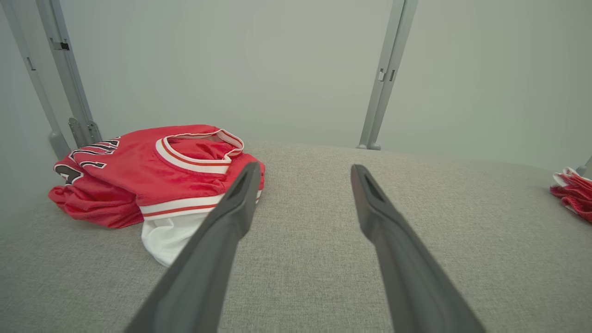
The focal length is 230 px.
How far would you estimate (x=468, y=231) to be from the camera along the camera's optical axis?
0.28m

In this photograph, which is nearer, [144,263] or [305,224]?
[144,263]

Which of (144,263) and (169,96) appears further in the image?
(169,96)

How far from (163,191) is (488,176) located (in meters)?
0.54

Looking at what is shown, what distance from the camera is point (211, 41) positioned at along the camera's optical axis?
627 millimetres

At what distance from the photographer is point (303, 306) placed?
0.629 feet

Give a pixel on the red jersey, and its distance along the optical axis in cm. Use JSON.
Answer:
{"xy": [138, 175], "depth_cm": 23.6}

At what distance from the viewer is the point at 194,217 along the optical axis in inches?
9.25

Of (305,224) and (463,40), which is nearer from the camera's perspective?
(305,224)

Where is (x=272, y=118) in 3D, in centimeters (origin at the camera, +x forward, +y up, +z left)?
(73.7, 13.2, 7.2)

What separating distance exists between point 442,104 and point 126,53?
3.224ft

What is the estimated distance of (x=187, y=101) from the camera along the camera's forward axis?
2.331 feet

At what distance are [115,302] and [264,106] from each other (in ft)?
2.01

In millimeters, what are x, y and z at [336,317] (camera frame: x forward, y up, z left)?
(187, -135, -36)

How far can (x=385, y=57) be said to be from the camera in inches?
25.62

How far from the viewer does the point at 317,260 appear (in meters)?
0.23

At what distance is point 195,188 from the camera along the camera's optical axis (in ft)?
0.81

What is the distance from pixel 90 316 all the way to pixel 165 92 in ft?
2.19
